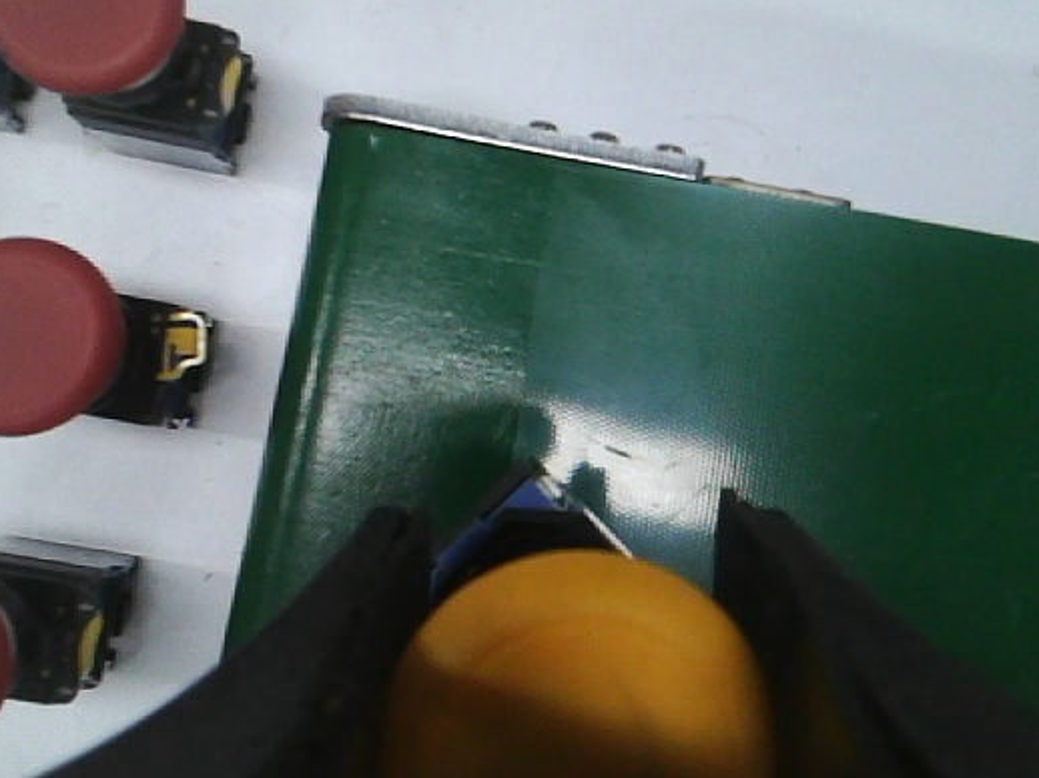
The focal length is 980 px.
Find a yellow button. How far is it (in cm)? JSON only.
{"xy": [578, 706], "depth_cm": 9.4}
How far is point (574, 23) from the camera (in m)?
0.280
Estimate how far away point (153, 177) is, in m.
0.264
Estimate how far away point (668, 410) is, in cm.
20.1
